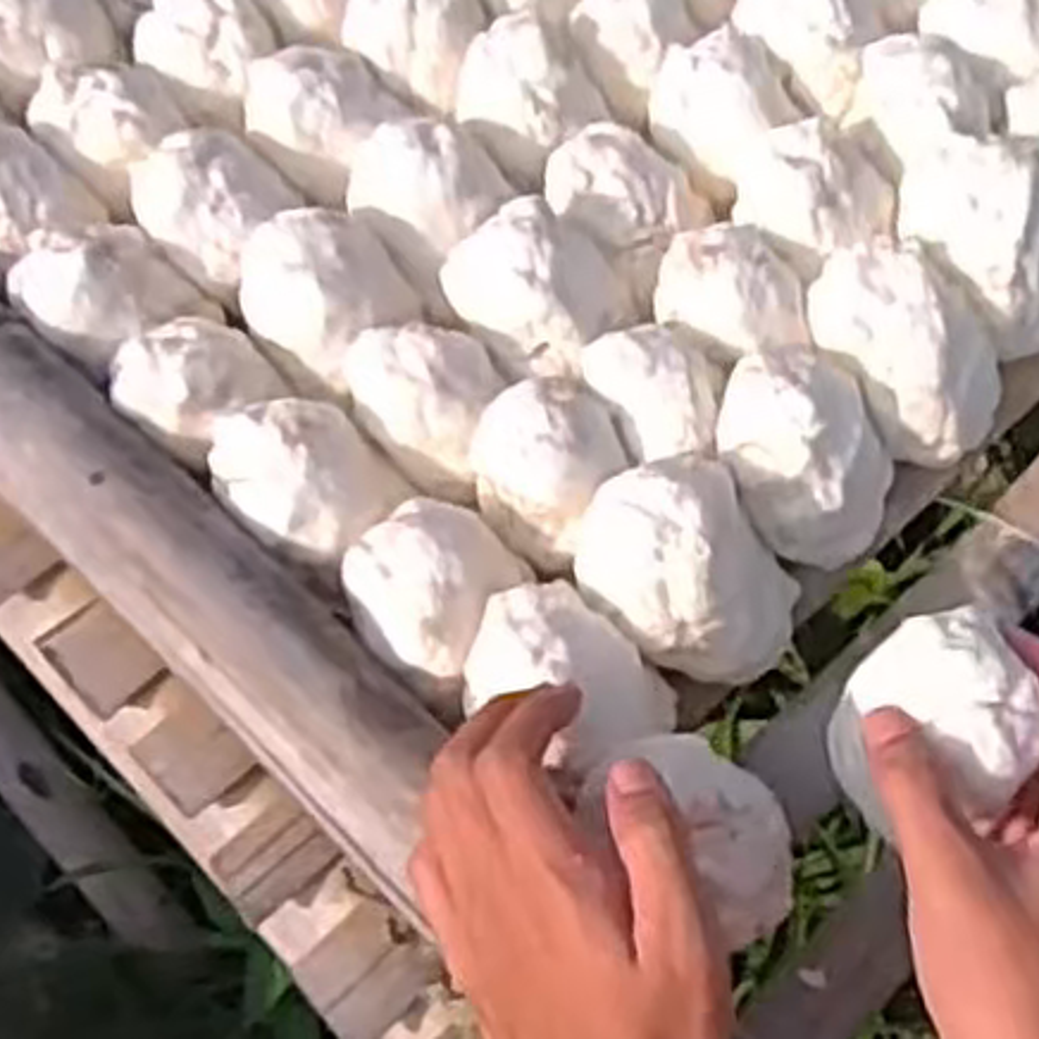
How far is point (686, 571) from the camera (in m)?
0.61
